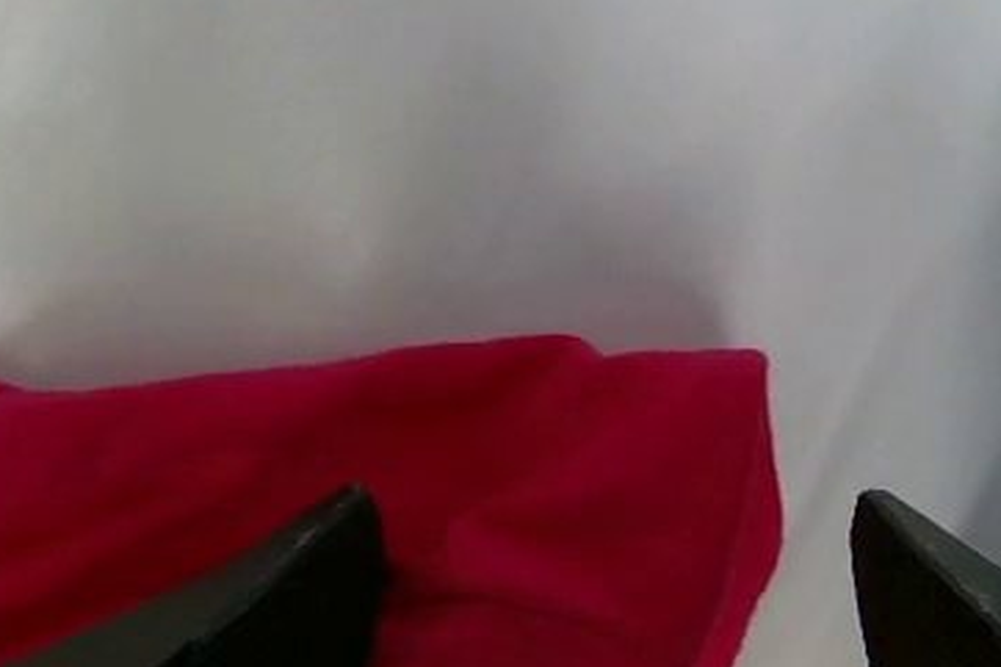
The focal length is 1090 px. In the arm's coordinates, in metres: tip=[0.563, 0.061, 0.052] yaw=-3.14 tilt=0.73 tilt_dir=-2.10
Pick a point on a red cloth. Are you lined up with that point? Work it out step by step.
Red cloth: pixel (579, 502)
Spot straight below the gripper: (572, 470)
Offset right in the image: about 0.001 m
Offset up in the image: about -0.004 m
Image right, in the arm's axes = (cos(yaw), sin(yaw)) = (cos(-3.14), sin(-3.14)) = (-1.000, -0.002)
Image up, in the arm's axes = (-sin(yaw), cos(yaw)) = (0.002, -1.000)
Move = offset right * image right + offset up * image up = 0.001 * (-1.000, -0.002) + (-0.004) * (0.002, -1.000) = (-0.001, 0.004) m
Target = tip + move = (0.563, 0.061) + (-0.001, 0.004) = (0.562, 0.065) m
Distance to move = sqrt((-0.001)^2 + 0.004^2) = 0.004 m
Lined up (within 0.02 m)? 0.004 < 0.02, so yes
